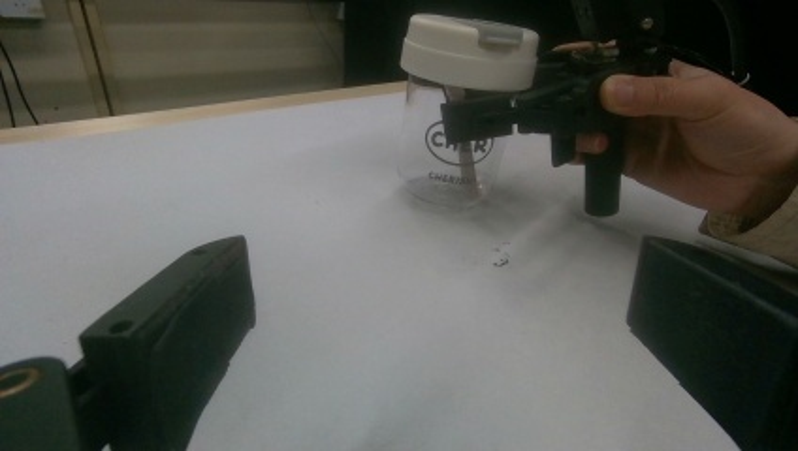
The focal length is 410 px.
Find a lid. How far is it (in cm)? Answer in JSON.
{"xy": [469, 53], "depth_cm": 21.5}
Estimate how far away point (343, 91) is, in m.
0.594
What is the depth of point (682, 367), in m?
0.079
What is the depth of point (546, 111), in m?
0.218
